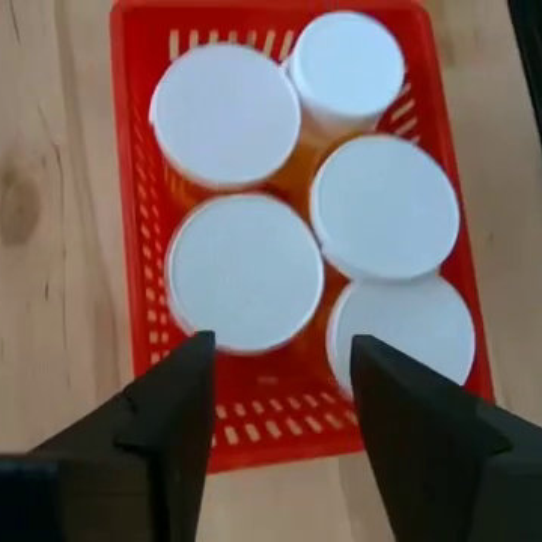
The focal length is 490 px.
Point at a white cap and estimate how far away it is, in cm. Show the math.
Position in the image: (244, 261)
Edges: (244, 194), (244, 353)
Size in the image = 353 - 194 = 159 px
True size ≈ 4.5 cm
Distance = focal length · true size / size in the image = 490 · 4.5 / 159 = 13.9 cm
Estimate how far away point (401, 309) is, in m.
0.14
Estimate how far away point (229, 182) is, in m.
0.14
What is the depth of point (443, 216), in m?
0.15
